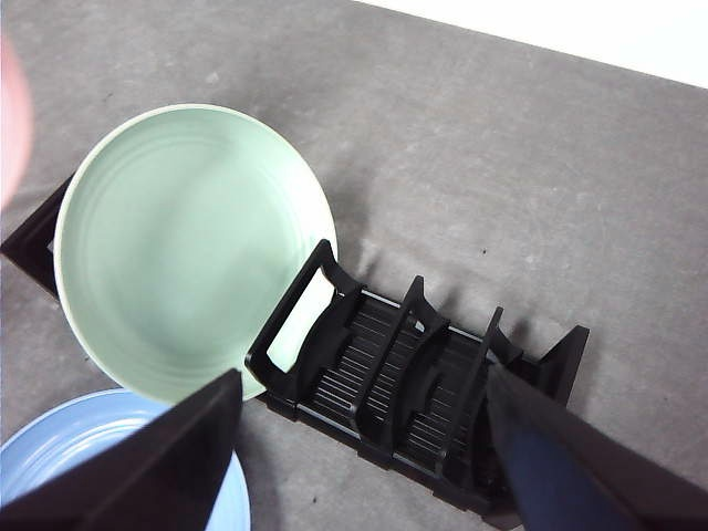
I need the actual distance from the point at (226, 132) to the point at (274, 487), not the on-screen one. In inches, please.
about 9.8 in
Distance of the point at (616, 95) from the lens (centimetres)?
about 53.7 cm
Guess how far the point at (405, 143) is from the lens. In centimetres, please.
about 51.8 cm
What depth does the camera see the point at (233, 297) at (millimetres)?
about 369 mm
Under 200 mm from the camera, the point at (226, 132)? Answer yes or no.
no
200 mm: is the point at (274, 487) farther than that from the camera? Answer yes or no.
yes
